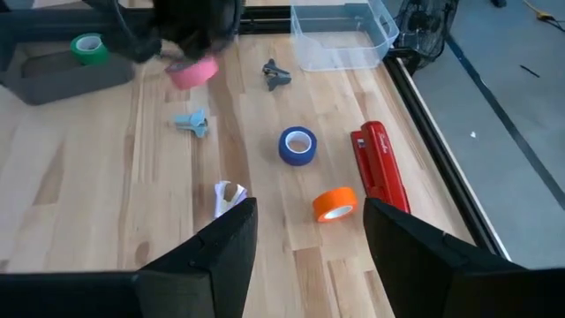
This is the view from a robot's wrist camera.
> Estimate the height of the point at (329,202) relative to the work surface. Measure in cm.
Its height is 5.6 centimetres.
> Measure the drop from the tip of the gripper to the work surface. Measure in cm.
The drop is 30.3 centimetres.
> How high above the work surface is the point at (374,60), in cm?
It's 2.0 centimetres up.
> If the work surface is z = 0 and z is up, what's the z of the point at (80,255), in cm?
It's 0.0 centimetres up.
